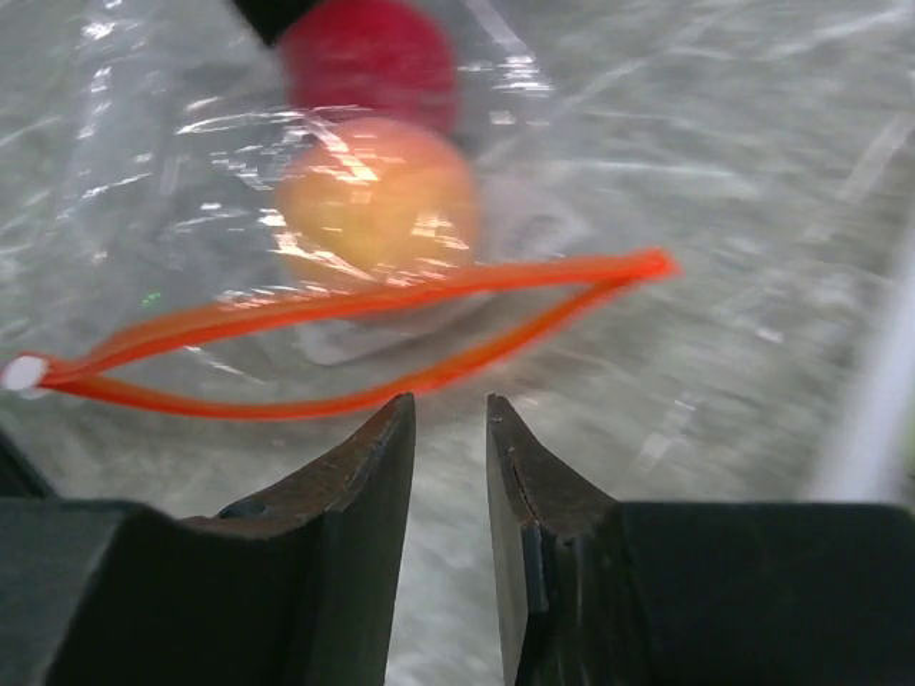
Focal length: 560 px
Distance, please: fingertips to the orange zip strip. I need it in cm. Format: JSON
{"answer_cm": 7.6}
